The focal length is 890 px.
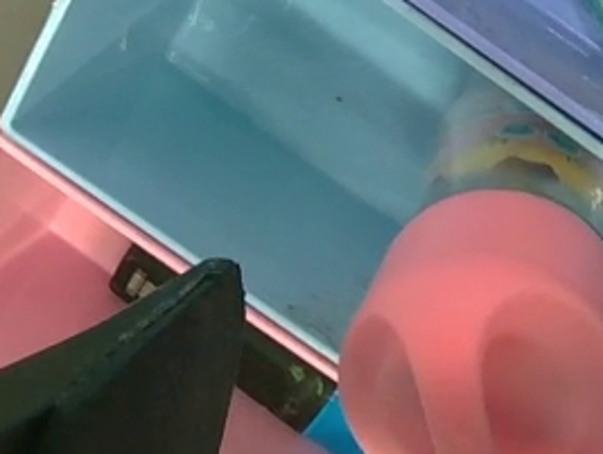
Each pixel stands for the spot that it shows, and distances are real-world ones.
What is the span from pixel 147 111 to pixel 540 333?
0.463 ft

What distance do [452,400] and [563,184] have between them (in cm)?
5.4

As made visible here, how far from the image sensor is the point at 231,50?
246 millimetres

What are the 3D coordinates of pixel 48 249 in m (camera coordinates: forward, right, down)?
(0.283, -0.075, 0.006)

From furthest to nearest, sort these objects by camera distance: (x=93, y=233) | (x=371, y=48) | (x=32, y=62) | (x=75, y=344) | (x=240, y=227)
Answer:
1. (x=93, y=233)
2. (x=371, y=48)
3. (x=240, y=227)
4. (x=32, y=62)
5. (x=75, y=344)

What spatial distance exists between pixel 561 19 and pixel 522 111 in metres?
0.053

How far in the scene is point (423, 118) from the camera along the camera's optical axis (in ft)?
0.775

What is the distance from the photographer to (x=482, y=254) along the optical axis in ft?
0.389

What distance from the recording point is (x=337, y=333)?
0.652 ft

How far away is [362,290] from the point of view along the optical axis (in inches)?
8.53

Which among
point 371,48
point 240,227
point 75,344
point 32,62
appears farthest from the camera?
point 371,48

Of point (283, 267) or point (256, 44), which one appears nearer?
point (283, 267)

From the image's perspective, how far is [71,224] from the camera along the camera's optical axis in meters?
0.285

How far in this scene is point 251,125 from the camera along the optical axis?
0.825 ft

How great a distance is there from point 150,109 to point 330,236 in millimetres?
56

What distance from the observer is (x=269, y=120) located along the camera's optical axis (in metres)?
0.251

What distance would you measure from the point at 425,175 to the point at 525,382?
131mm

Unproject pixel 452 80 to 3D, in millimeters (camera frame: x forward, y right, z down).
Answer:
(229, 40, -39)

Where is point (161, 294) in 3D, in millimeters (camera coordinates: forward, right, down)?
(132, -19, 9)

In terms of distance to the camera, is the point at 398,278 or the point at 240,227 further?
the point at 240,227

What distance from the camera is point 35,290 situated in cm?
27.1

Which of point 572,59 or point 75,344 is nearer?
point 75,344

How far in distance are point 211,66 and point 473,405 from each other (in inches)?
6.24
